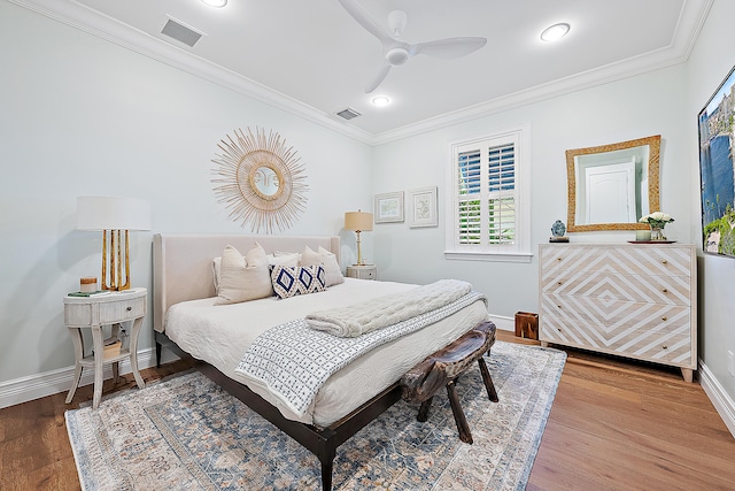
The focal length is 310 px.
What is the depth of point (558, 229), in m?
3.154
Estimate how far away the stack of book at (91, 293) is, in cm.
205.5
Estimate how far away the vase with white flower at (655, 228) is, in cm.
261.3
